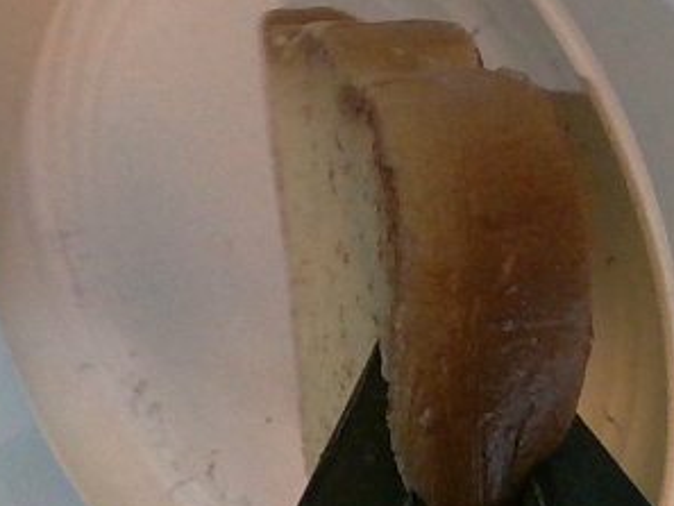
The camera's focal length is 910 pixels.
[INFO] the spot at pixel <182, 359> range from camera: 26 cm.
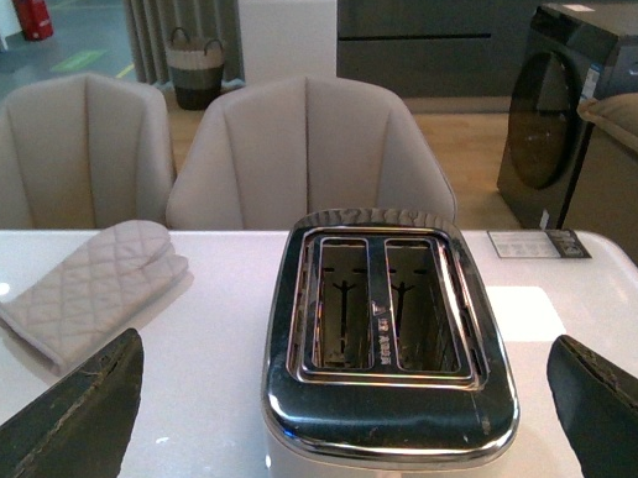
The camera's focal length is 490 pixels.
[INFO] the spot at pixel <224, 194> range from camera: 87 cm.
